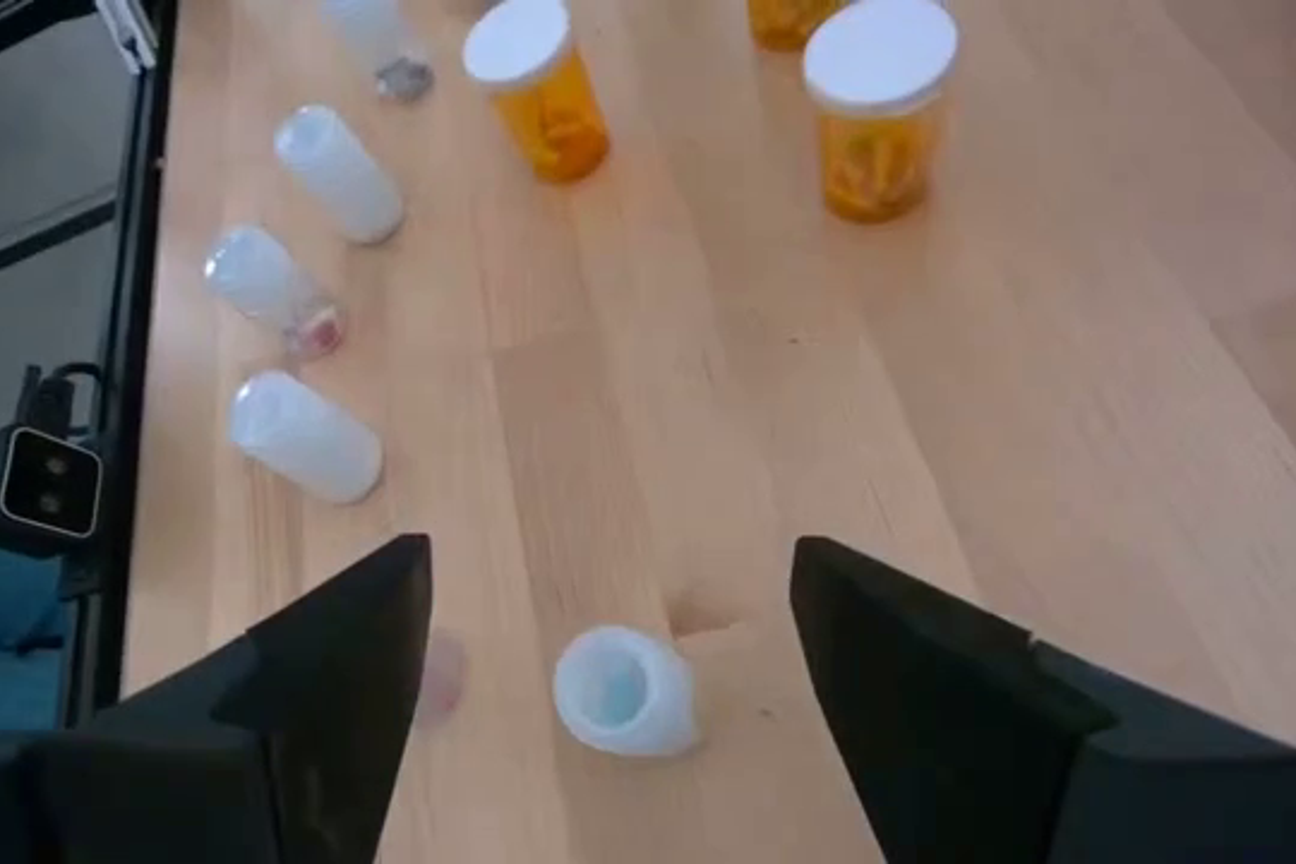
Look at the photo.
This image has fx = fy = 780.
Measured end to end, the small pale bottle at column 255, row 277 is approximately 6.7 cm.
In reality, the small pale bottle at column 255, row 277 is 2.8 cm wide.
